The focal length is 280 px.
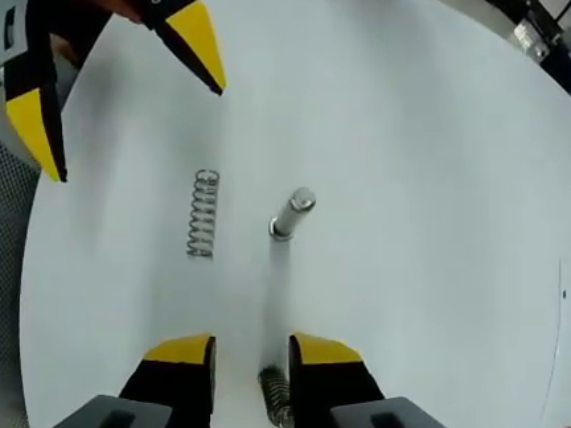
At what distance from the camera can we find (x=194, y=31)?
108 mm

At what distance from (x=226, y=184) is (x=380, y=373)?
6.39 inches

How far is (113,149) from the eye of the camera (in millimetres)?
169

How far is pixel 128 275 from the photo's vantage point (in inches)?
5.84

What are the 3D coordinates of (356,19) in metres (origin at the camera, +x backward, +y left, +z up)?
(-0.260, -0.091, 0.222)

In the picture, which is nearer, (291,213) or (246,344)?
(291,213)

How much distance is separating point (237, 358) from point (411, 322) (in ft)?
0.392

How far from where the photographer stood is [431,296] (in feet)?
0.591

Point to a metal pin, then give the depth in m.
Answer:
[291, 214], 0.129 m

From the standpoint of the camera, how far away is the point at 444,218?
7.90 inches

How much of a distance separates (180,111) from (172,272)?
116 mm

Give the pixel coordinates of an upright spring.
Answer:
[271, 396]

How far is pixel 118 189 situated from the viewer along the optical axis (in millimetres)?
162

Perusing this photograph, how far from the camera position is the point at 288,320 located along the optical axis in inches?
6.25

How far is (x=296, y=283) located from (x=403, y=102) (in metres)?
0.187

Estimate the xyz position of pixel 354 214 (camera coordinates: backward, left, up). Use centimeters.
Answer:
(-18.6, -4.7, 0.0)

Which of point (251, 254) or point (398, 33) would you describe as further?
point (398, 33)

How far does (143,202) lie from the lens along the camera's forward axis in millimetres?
163

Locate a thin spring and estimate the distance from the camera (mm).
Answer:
(201, 214), 167 mm

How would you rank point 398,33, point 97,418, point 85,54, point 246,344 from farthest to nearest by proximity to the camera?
point 398,33, point 85,54, point 246,344, point 97,418
